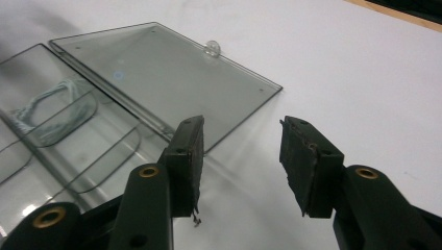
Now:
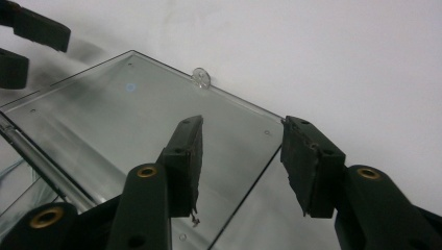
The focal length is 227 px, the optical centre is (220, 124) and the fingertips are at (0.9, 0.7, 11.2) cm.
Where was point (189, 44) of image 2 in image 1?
[204, 24]
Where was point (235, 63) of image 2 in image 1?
[241, 41]
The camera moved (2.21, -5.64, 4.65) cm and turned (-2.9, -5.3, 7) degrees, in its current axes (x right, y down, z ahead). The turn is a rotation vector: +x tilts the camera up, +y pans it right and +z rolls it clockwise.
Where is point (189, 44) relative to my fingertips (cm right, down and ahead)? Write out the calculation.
Same point in image 1: (204, 24)
Lens distortion: small
With the camera's turn undone = (204, 24) rotated by (2.9, 5.3, -7) degrees = (212, 12)
Parallax in y = 12 - 44 = -32 px
Pixels from centre = 12 - 124 = -112 px
Depth = (focal length * move down - pixels from centre * move ahead) / parallax = (227 * (-5.64) - (-112) * 4.65) / (-32) = (-1280.28 - (-520.8)) / (-32) = -759.48 / (-32) = 23.7 cm
Right of the camera = (x - centre x) * depth / focal length = (189 - 220) * 23.7 / 227 = -3.2 cm
Down from the camera = (y - centre y) * depth / focal length = (44 - 124) * 23.7 / 227 = -8.4 cm
From the fingertips = (right, down, depth) - fingertips = (-3.2, -8.4, 23.7) - (0.9, 0.7, 11.2) = (-4.1, -9.1, 12.5) cm
Would the fingertips close on that exact spot? no
